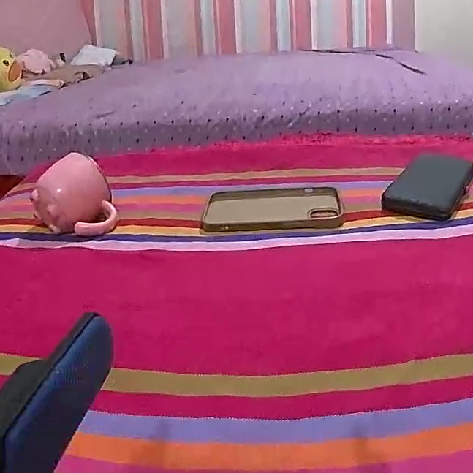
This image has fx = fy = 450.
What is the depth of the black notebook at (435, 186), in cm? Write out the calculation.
True span ≈ 8.1 cm
Endpoints: (395, 179), (464, 192)
Span in pixels = √((464 - 395)² + (192 - 179)²) = 70 px
Distance from the camera = focal length × true span / span in pixels = 450 × 8.1 / 70 = 52.1 cm
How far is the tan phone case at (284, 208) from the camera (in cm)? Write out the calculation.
True span ≈ 14.9 cm
Endpoints: (204, 211), (341, 207)
Span in pixels = √((341 - 204)² + (211 - 207)²) = 137 px
Distance from the camera = focal length × true span / span in pixels = 450 × 14.9 / 137 = 48.9 cm
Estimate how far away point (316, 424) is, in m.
0.227
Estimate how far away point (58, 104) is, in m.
1.467
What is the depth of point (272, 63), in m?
2.007
